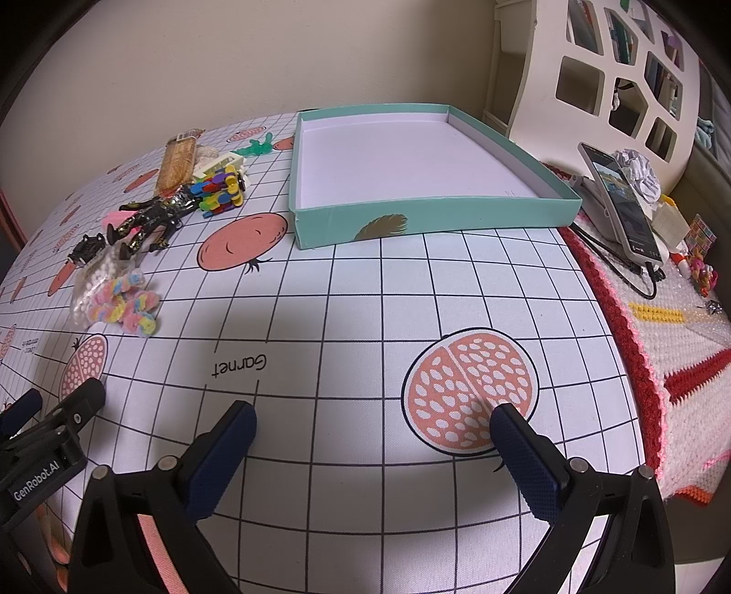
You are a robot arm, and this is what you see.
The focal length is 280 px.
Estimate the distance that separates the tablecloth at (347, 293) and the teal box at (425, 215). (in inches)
3 in

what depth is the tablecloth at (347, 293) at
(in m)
0.15 m

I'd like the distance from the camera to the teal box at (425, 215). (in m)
0.16 m

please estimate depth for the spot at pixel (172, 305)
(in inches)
6 in

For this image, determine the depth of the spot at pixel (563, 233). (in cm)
19 cm

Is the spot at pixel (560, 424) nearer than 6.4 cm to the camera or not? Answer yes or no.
No

